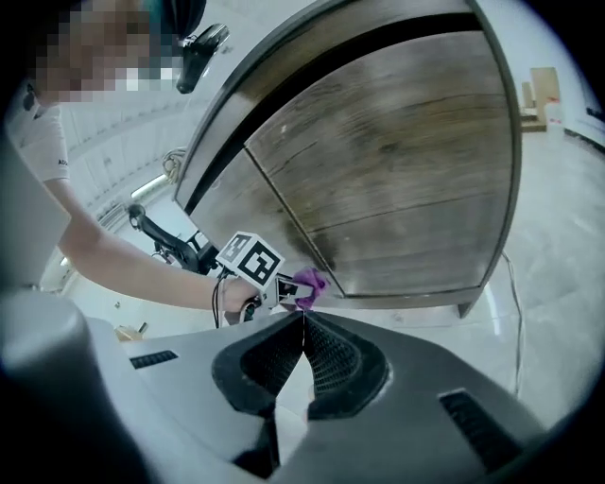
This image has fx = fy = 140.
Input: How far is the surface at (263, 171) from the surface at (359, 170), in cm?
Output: 15.4 cm.
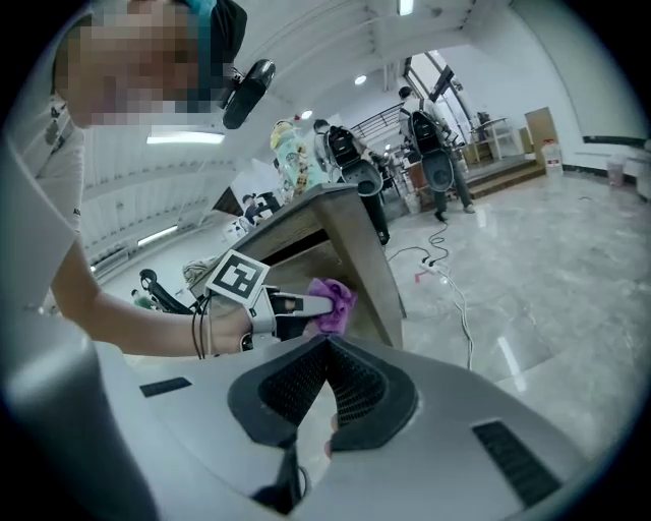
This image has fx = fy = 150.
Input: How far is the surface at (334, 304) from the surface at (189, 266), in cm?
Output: 60.4 cm.
